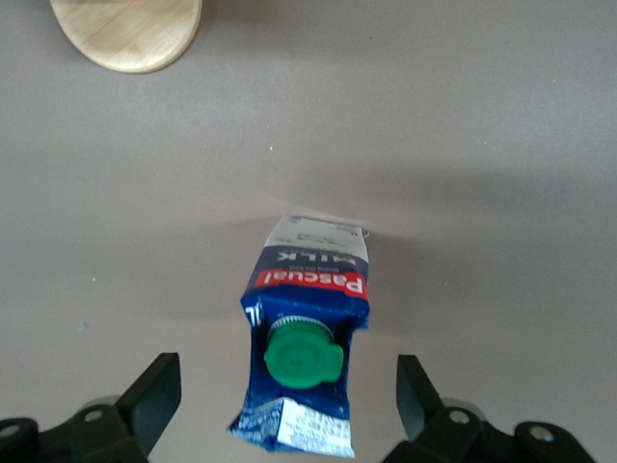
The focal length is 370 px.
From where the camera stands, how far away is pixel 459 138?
1.078ft

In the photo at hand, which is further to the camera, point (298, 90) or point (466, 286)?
point (466, 286)

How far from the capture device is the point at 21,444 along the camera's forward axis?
0.310ft

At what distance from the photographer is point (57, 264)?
1.242 ft

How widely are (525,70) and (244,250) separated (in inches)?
11.60

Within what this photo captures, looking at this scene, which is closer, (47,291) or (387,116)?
(387,116)

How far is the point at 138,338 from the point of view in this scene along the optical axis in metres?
0.395

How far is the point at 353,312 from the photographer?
176 millimetres

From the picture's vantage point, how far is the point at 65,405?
16.65 inches

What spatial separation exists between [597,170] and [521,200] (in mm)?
68

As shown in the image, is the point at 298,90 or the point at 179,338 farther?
the point at 179,338

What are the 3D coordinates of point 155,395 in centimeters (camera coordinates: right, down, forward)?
(-5.4, 5.5, 12.8)

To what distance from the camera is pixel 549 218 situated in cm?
34.2

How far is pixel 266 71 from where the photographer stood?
0.323m

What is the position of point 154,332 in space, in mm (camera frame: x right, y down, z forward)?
(-166, 102, 392)

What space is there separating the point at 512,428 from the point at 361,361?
18.4cm

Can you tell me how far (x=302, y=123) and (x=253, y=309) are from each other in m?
0.210

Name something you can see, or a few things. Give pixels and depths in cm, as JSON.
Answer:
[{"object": "green cap", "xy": [302, 354], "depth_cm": 16.7}]
